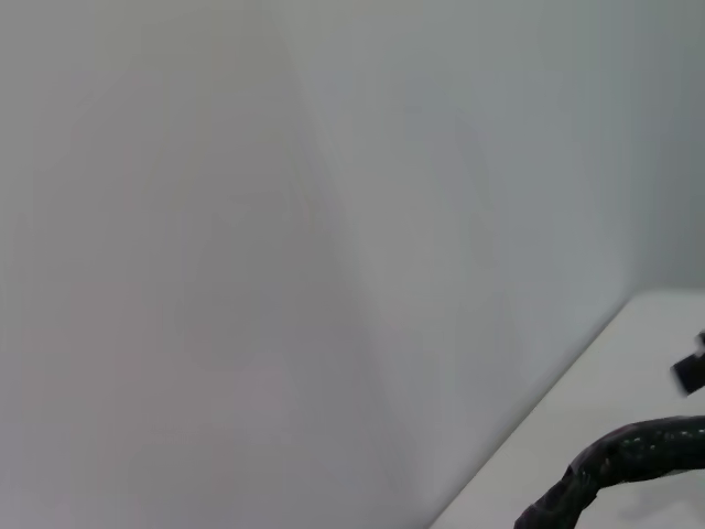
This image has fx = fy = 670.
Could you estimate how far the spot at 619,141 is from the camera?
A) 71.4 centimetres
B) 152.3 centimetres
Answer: A) 71.4 centimetres
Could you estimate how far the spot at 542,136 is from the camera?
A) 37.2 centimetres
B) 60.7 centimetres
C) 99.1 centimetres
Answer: B) 60.7 centimetres
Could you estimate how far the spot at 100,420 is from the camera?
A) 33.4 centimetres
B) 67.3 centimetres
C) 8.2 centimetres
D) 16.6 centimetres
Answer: A) 33.4 centimetres
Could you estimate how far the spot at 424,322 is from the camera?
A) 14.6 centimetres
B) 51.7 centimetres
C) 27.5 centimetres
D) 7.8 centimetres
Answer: B) 51.7 centimetres
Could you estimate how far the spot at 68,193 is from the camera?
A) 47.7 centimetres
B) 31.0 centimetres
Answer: B) 31.0 centimetres
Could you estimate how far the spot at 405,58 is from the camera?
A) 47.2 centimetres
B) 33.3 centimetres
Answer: A) 47.2 centimetres
